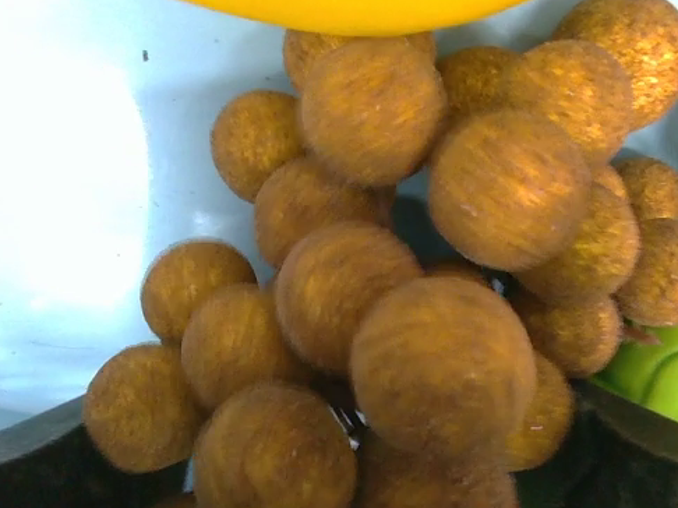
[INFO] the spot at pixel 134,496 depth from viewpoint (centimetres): 10.2
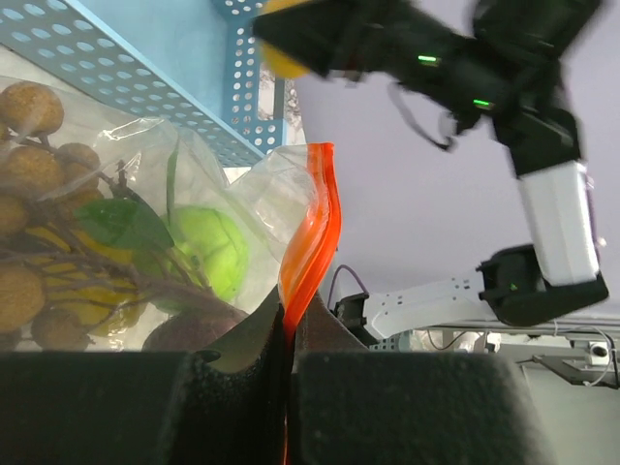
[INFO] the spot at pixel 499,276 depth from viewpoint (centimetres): 48.9
